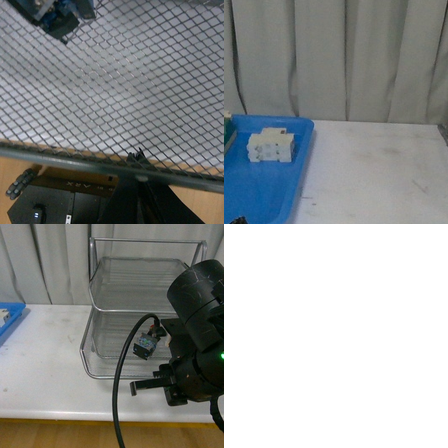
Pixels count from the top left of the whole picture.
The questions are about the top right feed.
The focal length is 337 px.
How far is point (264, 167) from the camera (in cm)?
58.0
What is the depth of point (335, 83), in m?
0.675
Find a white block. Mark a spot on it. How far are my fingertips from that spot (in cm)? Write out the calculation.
Where the fingertips would meet: at (379, 222), depth ≈ 10.2 cm
White block: at (271, 147), depth ≈ 57.2 cm
Ahead = object depth − fingertip depth = 57.2 − 10.2 = 47.0 cm
Right of the fingertips ≈ -14.2 cm
Down from the fingertips ≈ -2.8 cm
Distance = √(ahead² + right² + down²) = √(47.0² + (-14.2)² + (-2.8)²) = 49.2 cm
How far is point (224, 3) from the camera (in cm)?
59.3
